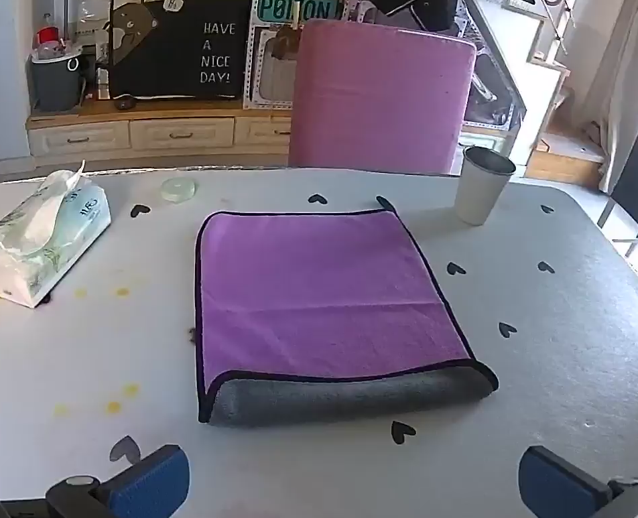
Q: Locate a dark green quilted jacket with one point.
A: I don't see the dark green quilted jacket anywhere in the frame.
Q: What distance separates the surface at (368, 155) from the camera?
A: Roughly 212.0 centimeters.
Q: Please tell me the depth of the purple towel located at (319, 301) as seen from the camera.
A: 55.9 centimeters.
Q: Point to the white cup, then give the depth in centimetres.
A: (483, 193), 70.4 centimeters
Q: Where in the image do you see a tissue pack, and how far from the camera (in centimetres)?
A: (44, 240), 49.8 centimeters
